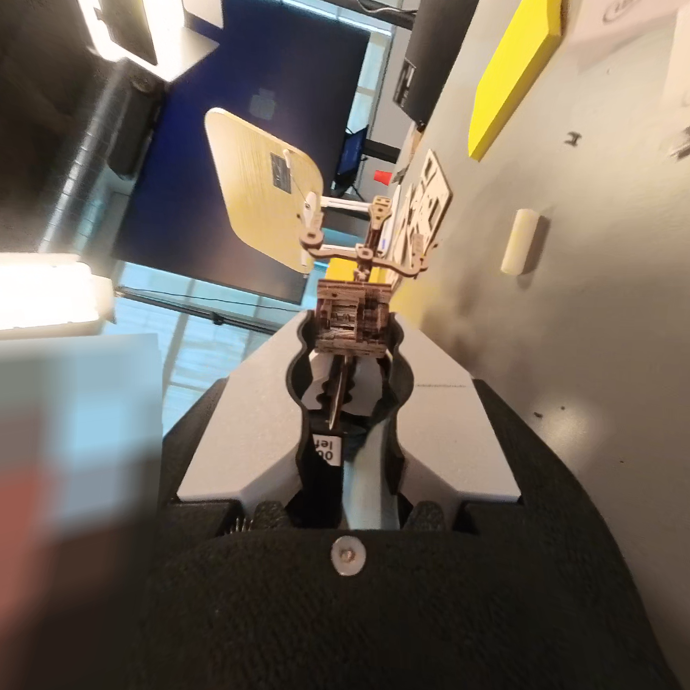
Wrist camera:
Looking through the camera, the spot at pixel [352, 212] is about 1.74 m away.
Between the spot at pixel [500, 28] and the spot at pixel [394, 460], the one more in the foreground is the spot at pixel [394, 460].
From where the picture was taken, the spot at pixel [32, 27] is about 2.21 m away.
The camera is separated from the spot at pixel [178, 242] by 1.58 m.
From where the picture was taken, the spot at pixel [580, 229] is about 0.11 m away.
The spot at pixel [178, 242] lies at a distance from the spot at pixel [394, 460] of about 1.82 m.
The camera is separated from the spot at pixel [195, 367] by 2.95 m.
The segment joining the spot at pixel [352, 212] and the spot at pixel [580, 229] has a length of 1.78 m.
